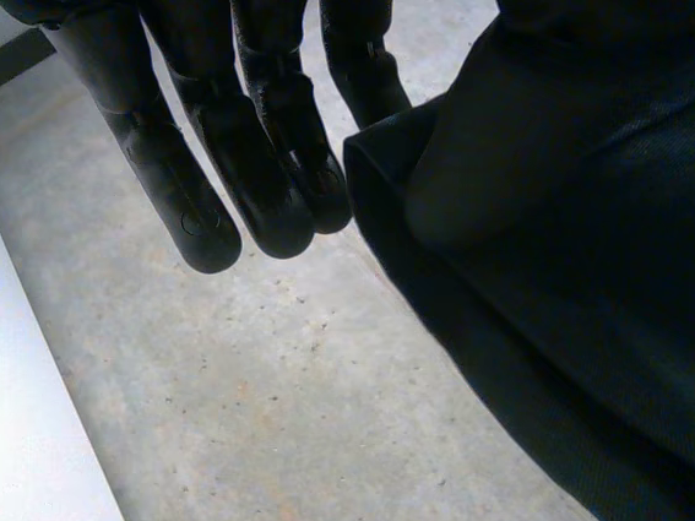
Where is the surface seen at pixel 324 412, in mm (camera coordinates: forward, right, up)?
(765, -37, -243)

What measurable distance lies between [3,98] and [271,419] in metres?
1.03

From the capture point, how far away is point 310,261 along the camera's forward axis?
2.849 ft

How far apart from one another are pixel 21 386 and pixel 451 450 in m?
0.67

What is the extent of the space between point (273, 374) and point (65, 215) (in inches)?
22.54

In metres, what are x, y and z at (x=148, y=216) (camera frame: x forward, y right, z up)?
(0.951, -0.397, 0.088)

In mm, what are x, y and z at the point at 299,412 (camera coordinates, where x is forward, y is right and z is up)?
(770, -77, -244)

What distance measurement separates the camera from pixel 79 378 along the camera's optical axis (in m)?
0.84

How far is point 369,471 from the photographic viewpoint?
2.377 feet

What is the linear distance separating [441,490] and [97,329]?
656 mm

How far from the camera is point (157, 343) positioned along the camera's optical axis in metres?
0.84

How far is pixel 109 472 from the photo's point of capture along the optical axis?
0.77 metres

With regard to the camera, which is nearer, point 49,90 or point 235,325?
point 235,325

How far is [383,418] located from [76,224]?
721 mm

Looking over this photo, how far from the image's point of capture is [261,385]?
79.4 centimetres

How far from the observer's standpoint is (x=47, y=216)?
0.99 meters

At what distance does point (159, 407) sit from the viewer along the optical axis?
80.1cm

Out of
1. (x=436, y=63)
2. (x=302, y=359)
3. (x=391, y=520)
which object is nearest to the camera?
(x=391, y=520)

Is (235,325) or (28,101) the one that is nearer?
(235,325)

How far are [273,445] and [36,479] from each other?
330 millimetres

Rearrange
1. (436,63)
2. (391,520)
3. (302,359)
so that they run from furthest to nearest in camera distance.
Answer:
(436,63) > (302,359) > (391,520)

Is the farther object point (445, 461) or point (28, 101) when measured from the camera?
point (28, 101)

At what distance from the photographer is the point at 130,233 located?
3.089 feet
